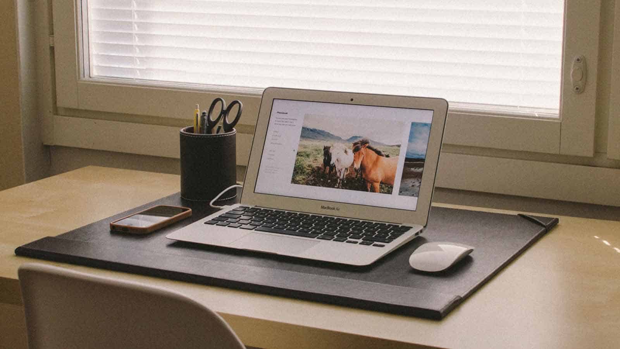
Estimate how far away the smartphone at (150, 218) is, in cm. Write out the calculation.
Edge pixels: (116, 232), (186, 207)
Physical size parallel to the image plane ≈ 10.4 cm
Apparent size = sqrt((186 - 116)^2 + (232 - 207)^2) = 74 px
Focal length ≈ 1450 px
Depth = focal length * physical size / apparent size = 1450 * 10.4 / 74 = 203.8 cm
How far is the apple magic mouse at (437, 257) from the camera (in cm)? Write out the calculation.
Edge pixels: (410, 255), (469, 255)
Physical size parallel to the image plane ≈ 7.6 cm
Apparent size = 469 - 410 = 59 px
Depth = focal length * physical size / apparent size = 1450 * 7.6 / 59 = 186.8 cm
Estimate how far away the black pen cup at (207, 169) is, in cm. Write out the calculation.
Edge pixels: (192, 126), (192, 201)
Physical size parallel to the image plane ≈ 11.2 cm
Apparent size = 201 - 126 = 75 px
Depth = focal length * physical size / apparent size = 1450 * 11.2 / 75 = 216.5 cm
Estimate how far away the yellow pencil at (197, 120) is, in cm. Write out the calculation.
Edge pixels: (197, 103), (197, 133)
Physical size parallel to the image plane ≈ 4.5 cm
Apparent size = 133 - 103 = 30 px
Depth = focal length * physical size / apparent size = 1450 * 4.5 / 30 = 217.5 cm
